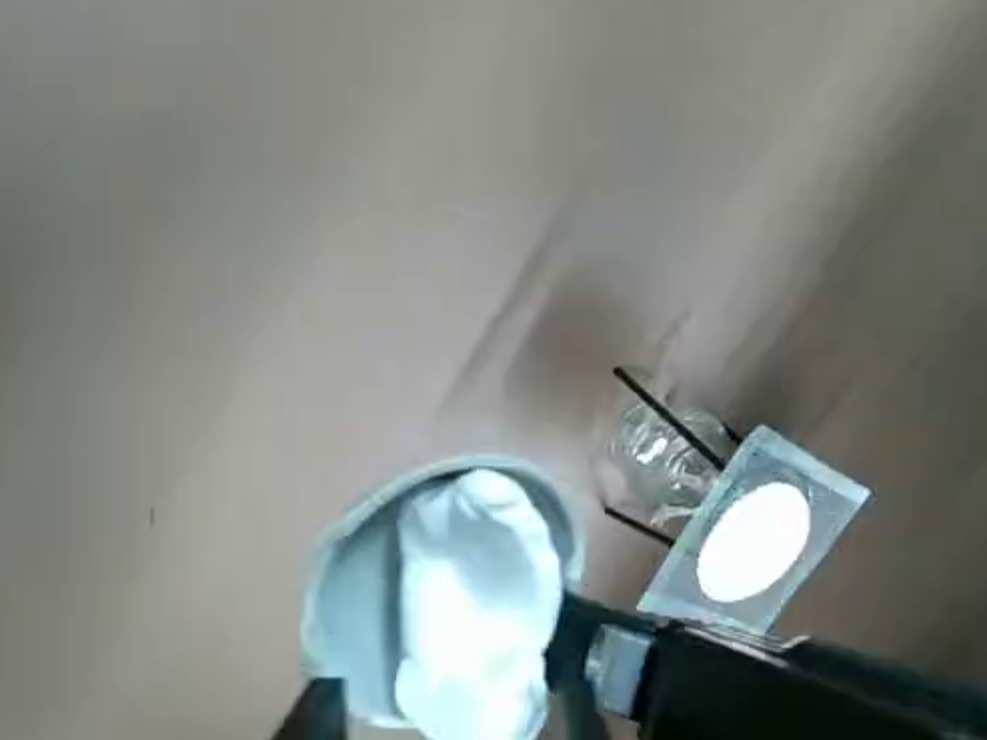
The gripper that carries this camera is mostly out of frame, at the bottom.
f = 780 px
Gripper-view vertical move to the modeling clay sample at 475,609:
up
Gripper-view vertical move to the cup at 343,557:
up
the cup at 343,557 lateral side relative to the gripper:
left
